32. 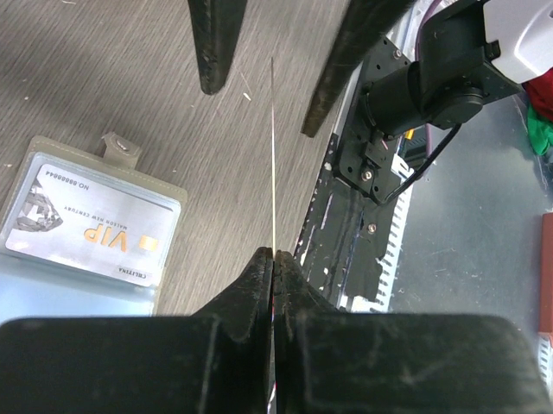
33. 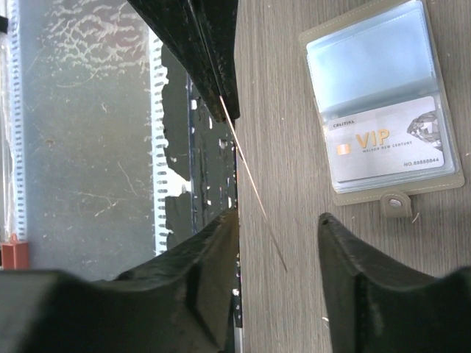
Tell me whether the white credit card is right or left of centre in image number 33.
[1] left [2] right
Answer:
[2]
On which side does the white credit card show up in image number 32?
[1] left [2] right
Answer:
[1]
